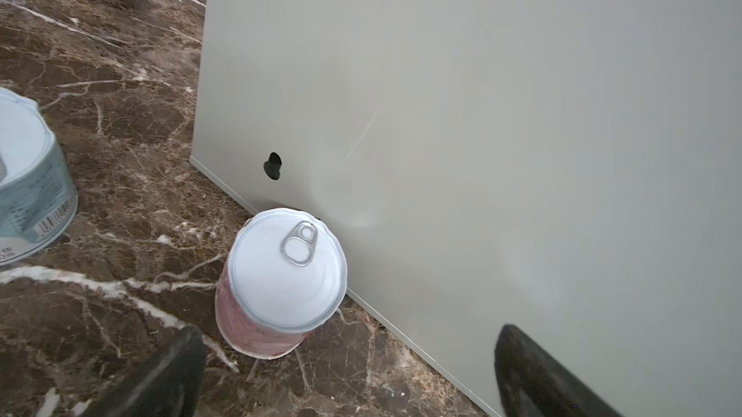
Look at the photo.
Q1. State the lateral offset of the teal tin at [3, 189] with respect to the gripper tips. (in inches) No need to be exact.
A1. Left 6 in.

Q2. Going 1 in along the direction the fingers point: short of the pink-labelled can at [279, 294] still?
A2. Yes.

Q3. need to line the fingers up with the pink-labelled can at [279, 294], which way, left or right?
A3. Left.

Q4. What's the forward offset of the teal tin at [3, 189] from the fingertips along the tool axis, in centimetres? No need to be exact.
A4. 6 cm.

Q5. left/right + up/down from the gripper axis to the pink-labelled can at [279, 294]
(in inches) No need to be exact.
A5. Left 1 in, then down 2 in.

